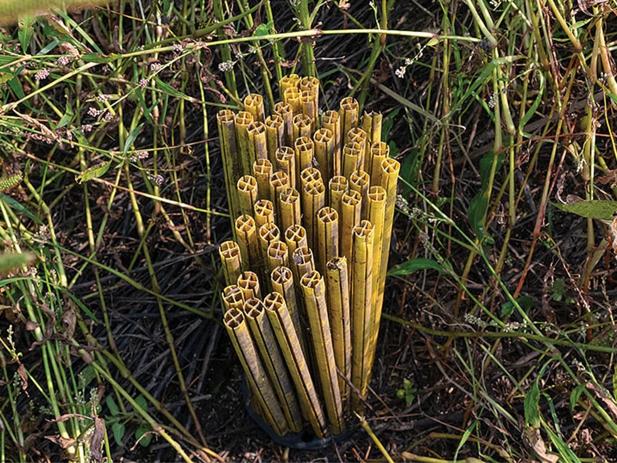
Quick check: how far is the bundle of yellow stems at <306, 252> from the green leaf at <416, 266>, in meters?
0.16
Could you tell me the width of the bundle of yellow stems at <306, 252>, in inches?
7
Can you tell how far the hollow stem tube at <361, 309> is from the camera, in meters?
0.99
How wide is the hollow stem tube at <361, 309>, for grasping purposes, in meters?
0.02
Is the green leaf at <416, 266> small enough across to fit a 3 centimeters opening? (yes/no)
Yes
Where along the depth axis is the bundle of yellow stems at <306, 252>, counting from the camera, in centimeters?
89
